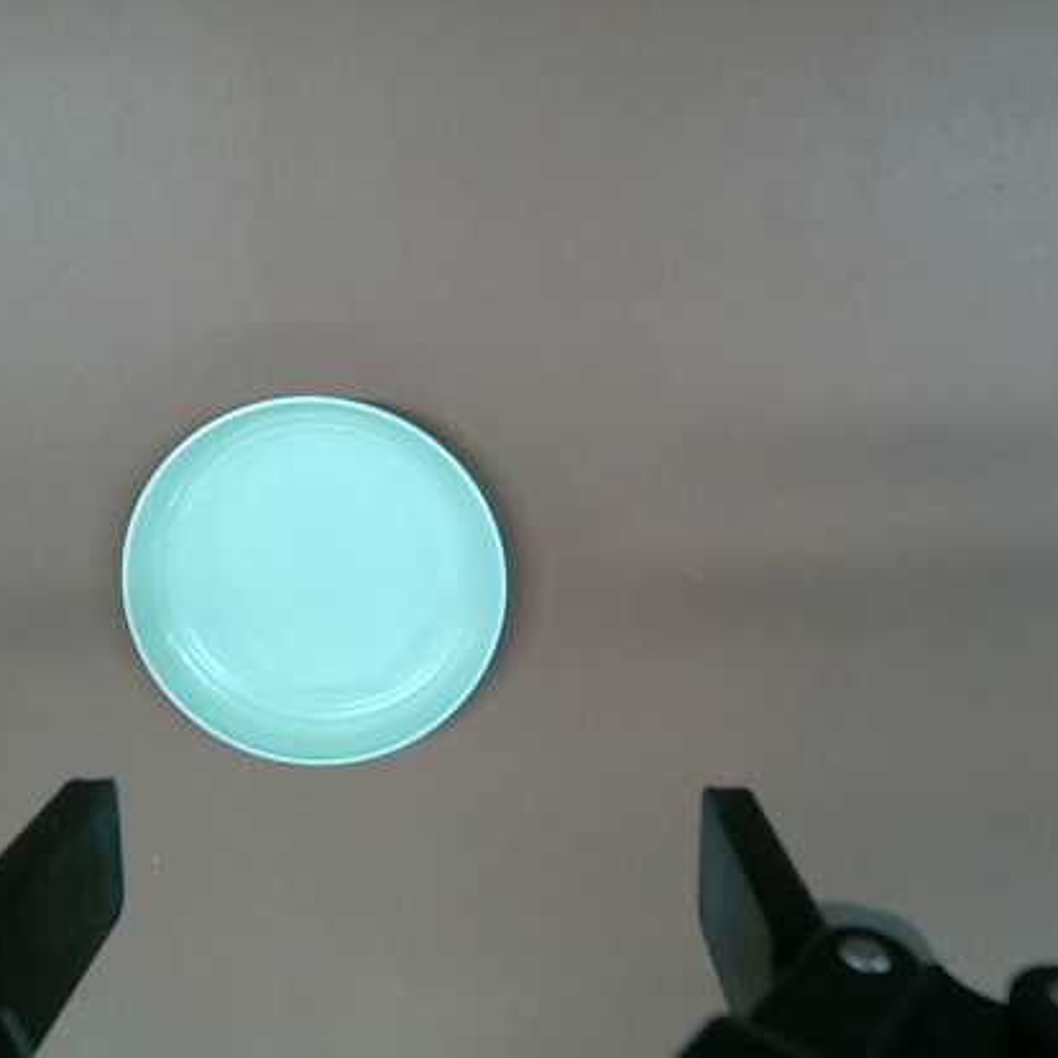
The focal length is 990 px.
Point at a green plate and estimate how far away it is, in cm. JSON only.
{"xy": [318, 578], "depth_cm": 53.1}
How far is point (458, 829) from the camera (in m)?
0.562
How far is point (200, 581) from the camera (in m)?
0.529
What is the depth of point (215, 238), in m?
0.504
